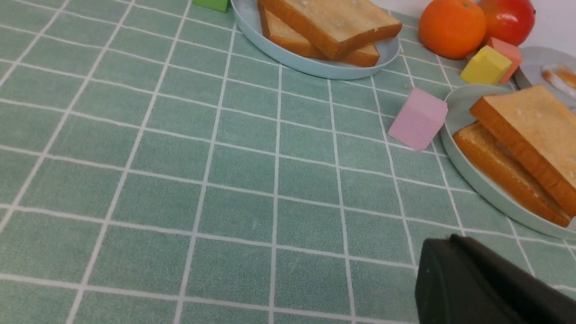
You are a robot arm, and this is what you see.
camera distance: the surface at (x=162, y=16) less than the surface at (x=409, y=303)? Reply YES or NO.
NO

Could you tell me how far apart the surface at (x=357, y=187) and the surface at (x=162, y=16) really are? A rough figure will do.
10 inches

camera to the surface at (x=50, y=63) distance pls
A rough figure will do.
12 inches

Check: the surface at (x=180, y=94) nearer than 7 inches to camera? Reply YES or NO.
NO

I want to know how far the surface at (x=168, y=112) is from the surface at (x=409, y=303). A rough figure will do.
9 inches

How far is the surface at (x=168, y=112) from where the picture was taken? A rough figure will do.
12 inches

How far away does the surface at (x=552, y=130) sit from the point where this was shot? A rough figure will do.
14 inches

